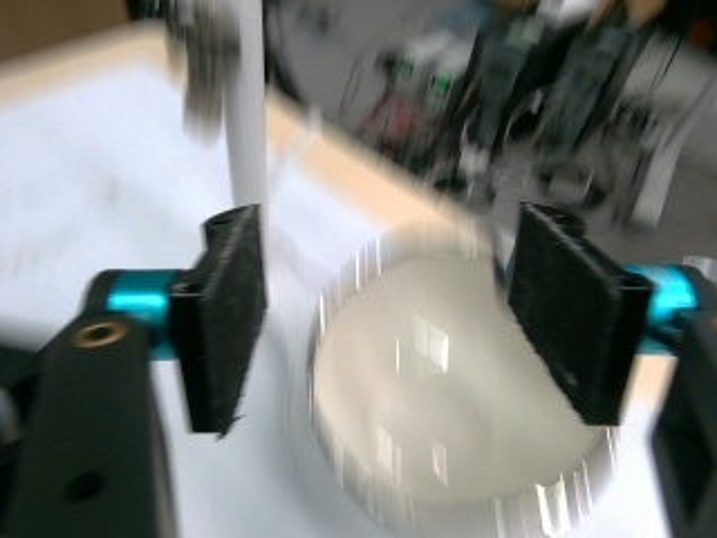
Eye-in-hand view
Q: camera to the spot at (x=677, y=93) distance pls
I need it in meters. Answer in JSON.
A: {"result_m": 1.787}
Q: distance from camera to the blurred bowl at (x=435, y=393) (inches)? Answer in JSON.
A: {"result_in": 8.9}
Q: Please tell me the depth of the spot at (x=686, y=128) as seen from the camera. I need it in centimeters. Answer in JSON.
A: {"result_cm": 143.8}
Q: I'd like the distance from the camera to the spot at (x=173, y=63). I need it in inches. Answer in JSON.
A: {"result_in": 20.1}
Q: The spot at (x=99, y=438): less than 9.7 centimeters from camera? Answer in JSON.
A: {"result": true}
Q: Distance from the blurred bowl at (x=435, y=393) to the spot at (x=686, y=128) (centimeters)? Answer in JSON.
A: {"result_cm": 159.6}
